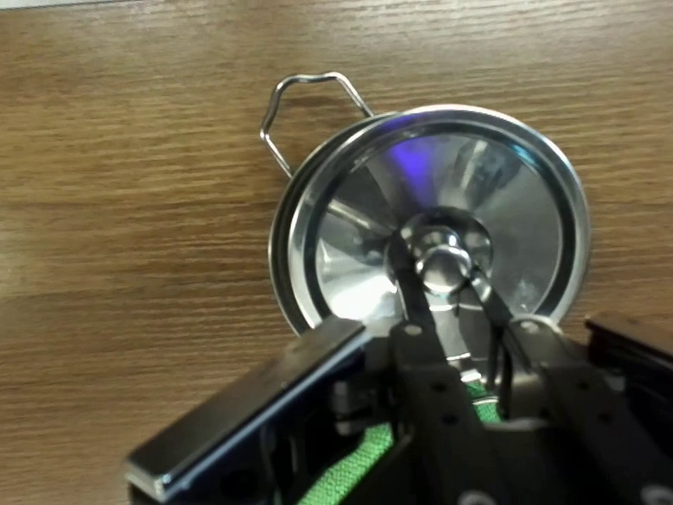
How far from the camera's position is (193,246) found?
21.3 centimetres

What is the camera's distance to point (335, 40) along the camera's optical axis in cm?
19.5

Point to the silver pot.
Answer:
(279,259)

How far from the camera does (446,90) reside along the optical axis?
19.8 cm

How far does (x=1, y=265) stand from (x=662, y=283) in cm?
27.4

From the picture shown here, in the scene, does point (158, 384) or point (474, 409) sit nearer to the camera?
point (474, 409)

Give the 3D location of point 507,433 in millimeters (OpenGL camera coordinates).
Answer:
(31, -33, -93)

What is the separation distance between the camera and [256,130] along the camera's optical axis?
205 mm

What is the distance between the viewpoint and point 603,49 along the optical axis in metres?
0.19

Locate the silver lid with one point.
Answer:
[529,217]

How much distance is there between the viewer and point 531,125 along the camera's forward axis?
200 millimetres

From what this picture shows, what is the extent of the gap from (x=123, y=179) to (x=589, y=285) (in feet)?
0.64

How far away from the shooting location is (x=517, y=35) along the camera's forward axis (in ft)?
0.63

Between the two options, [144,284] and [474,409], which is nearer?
[474,409]

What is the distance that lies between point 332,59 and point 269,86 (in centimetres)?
2.7

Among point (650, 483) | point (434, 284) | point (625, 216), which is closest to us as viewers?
point (650, 483)

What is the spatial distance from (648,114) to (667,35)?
0.097 feet

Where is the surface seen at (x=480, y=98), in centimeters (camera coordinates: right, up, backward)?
(5.6, 6.0, -19.8)

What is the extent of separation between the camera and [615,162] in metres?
0.20
